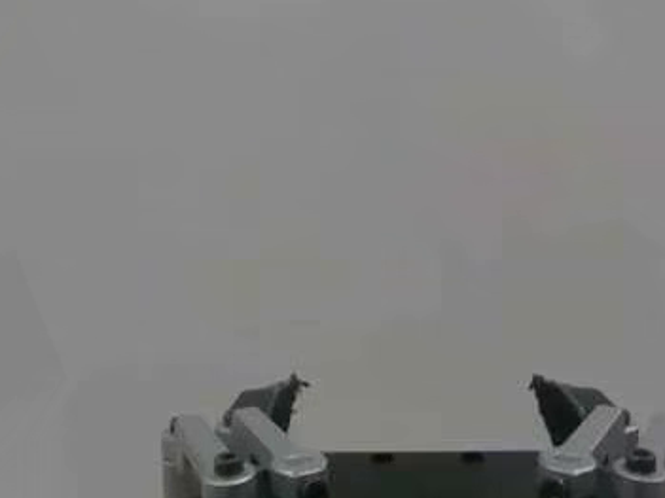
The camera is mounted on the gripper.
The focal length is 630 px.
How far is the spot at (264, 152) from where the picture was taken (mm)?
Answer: 635 millimetres.
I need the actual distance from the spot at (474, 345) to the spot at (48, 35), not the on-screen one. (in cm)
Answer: 52.6 centimetres.
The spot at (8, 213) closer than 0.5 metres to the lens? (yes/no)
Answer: No.
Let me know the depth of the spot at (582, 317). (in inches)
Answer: 24.3 inches.
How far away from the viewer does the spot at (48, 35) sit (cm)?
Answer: 64.0 centimetres.
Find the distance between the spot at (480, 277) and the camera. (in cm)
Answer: 62.4 centimetres.
